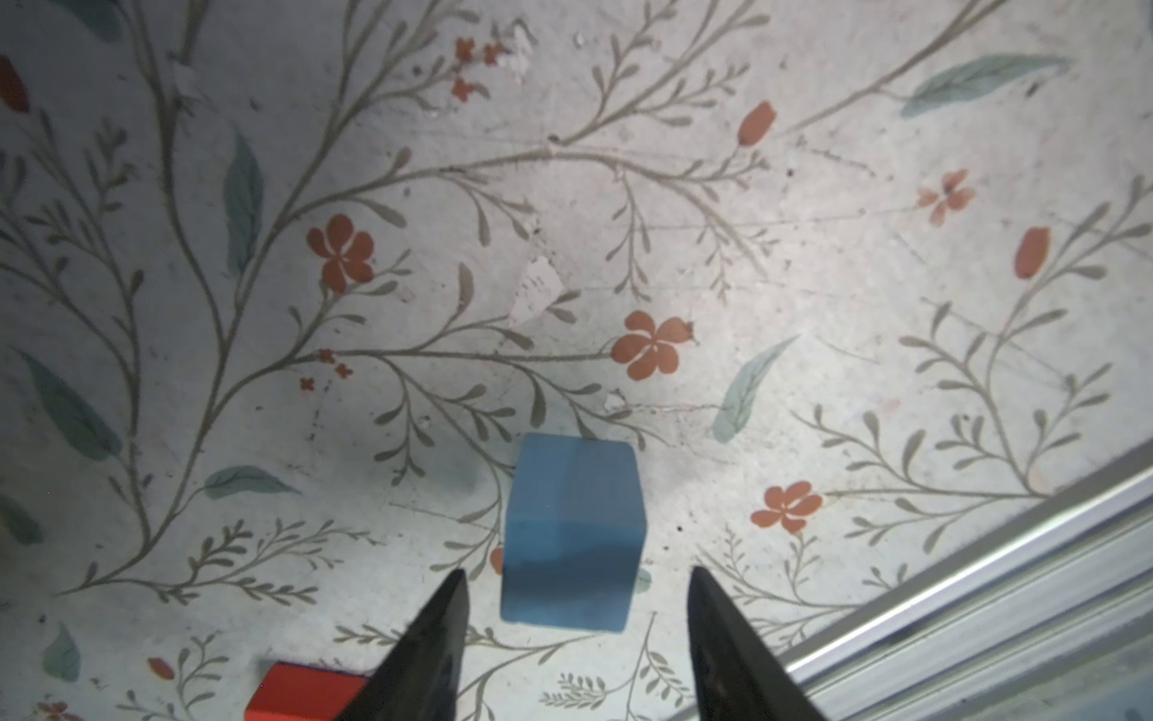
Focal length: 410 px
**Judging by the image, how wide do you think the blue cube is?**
1.1 inches or so.

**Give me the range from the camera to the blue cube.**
It's roughly 3.5 inches from the lens.

